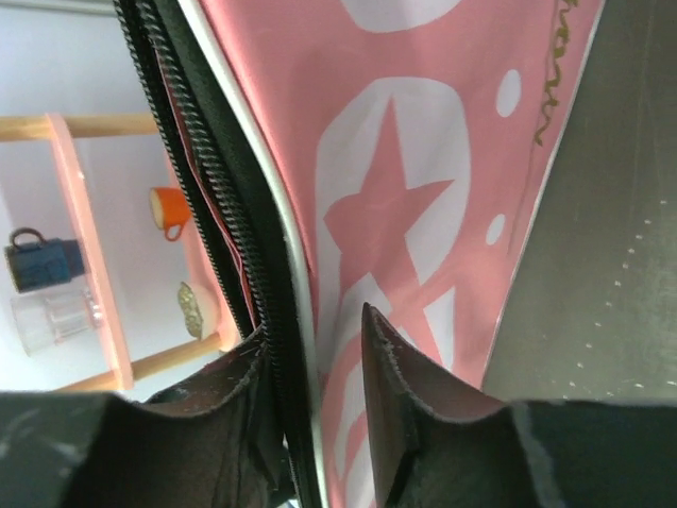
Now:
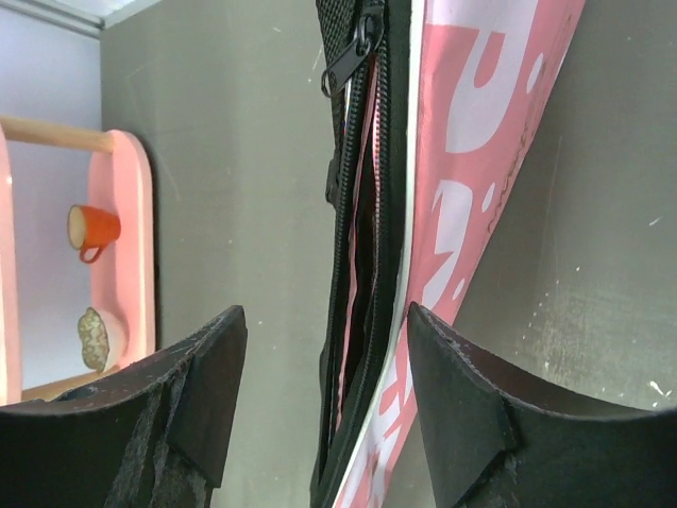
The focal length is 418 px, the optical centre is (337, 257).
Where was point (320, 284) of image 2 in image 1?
hidden
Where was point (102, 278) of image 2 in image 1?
[192, 253]
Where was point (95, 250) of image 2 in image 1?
[176, 228]
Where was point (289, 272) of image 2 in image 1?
hidden
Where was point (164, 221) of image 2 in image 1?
hidden
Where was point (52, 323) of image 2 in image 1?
[164, 298]
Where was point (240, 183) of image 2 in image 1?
hidden
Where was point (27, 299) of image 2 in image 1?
[138, 279]
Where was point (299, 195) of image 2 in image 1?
hidden
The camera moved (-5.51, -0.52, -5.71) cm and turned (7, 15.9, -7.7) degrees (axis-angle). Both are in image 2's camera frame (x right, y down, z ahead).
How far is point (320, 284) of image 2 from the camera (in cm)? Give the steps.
Same point in image 1: hidden, so can't triangulate
Estimated depth ≈ 43.0 cm
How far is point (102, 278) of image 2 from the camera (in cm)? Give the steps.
Same point in image 1: (192, 253)
Lens distortion: small
Corrected for the turn = (192, 253) rotated by (-7, -15.9, 7.7) degrees = (42, 277)
Parallax in x = 42 - 102 = -60 px
Pixels from centre = 42 - 337 = -295 px
Depth = (focal length × move right - pixels from centre × move ahead) / parallax = (418 × (-5.51) - (-295) × (-5.71)) / (-60) = (-2303.18 - 1684.45) / (-60) = -3987.63 / (-60) = 66.5 cm
